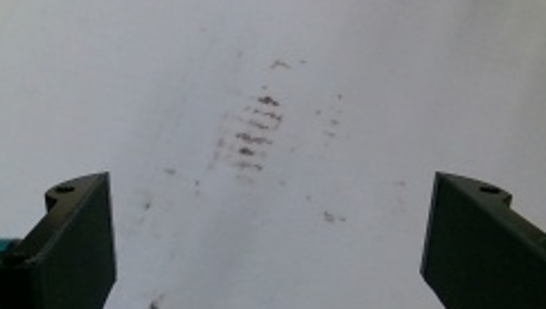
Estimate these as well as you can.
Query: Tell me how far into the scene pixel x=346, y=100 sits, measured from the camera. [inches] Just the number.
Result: 15.6
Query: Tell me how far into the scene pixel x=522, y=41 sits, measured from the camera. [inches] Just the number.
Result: 16.4
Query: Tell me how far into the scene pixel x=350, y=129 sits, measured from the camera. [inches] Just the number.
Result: 15.4
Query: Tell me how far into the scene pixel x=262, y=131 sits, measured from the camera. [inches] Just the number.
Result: 15.3
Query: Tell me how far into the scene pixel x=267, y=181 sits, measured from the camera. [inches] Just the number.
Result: 14.8
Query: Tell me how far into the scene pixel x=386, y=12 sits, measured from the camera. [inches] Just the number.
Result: 16.6
